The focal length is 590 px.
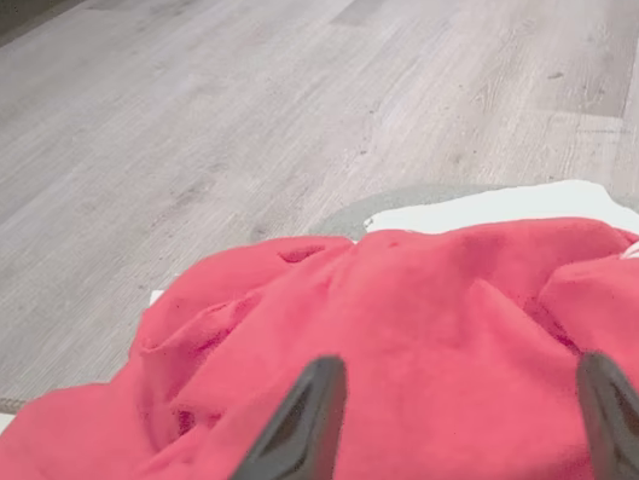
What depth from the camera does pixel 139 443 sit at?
0.712ft

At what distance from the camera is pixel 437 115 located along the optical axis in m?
1.146

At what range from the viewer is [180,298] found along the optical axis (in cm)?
27.7

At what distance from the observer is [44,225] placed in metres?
1.087

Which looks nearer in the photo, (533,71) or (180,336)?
(180,336)

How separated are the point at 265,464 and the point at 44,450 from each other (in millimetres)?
195

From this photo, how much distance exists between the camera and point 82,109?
1.394 m

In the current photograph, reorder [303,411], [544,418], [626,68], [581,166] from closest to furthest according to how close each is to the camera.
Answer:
[303,411]
[544,418]
[581,166]
[626,68]

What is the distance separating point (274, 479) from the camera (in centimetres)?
7.8

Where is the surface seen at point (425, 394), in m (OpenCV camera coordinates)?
(0.024, 0.035, 0.130)

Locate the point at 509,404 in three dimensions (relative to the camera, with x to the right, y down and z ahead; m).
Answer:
(0.044, 0.038, 0.131)

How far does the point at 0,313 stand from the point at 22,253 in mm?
132

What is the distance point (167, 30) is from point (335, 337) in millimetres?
1666

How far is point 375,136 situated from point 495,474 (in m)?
1.041

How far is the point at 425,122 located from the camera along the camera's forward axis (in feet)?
3.716

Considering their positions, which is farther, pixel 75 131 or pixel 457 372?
pixel 75 131

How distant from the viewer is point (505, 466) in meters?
0.119

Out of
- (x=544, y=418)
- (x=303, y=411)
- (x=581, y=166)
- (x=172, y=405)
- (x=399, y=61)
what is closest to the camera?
(x=303, y=411)

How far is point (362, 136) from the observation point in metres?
1.134

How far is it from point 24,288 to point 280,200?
391 mm

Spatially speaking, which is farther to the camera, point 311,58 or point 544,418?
point 311,58

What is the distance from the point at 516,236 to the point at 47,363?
2.631 feet

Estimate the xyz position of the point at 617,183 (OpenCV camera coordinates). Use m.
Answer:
(0.475, -0.098, 0.896)
